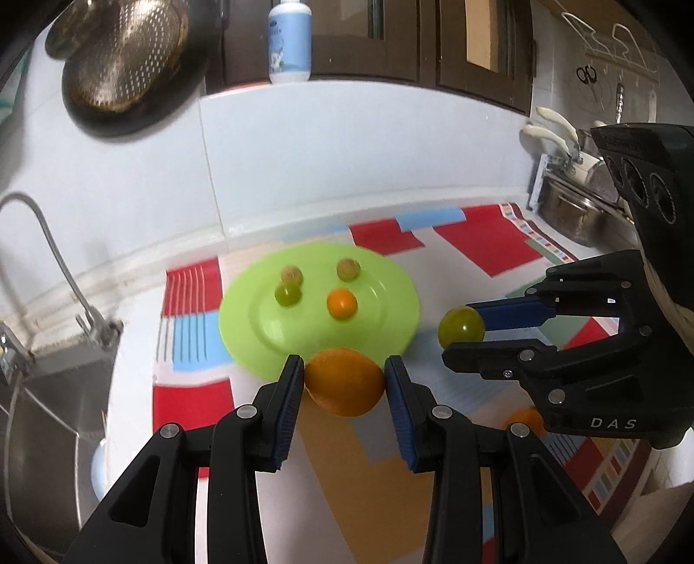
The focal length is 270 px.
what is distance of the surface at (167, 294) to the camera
about 0.302 meters
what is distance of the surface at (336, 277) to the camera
about 0.331 meters
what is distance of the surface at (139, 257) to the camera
about 0.311 meters
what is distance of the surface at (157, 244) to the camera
about 0.320 meters
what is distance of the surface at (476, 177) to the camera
about 0.465 meters
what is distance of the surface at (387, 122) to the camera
about 0.338 meters
